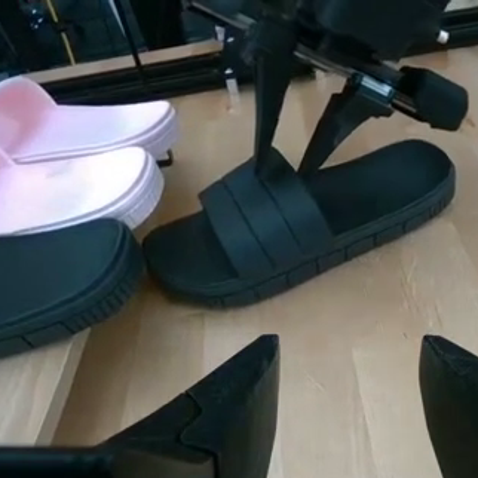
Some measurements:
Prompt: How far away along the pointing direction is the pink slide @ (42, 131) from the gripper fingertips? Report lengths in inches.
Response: 12.8 in.

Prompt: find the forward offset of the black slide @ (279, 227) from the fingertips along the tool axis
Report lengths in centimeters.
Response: 20.6 cm.

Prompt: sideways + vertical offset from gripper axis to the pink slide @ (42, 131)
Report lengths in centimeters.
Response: Left: 23.8 cm, up: 2.9 cm.

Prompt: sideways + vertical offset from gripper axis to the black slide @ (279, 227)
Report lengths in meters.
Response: Left: 0.029 m, down: 0.024 m.

